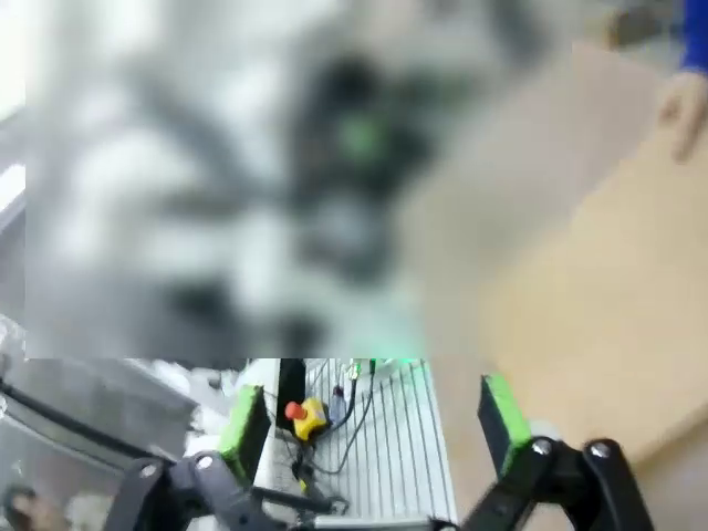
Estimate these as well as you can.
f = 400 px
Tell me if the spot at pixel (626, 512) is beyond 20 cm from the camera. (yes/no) no
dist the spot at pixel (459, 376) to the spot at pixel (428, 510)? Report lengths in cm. 26.8
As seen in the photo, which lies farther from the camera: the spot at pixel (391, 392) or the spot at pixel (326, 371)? spot at pixel (326, 371)
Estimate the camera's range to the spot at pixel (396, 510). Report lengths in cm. 64.3
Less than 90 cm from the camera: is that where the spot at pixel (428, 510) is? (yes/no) yes
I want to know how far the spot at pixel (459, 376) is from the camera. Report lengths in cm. 53.1
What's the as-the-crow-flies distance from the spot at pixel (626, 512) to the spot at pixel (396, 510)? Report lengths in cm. 68.8
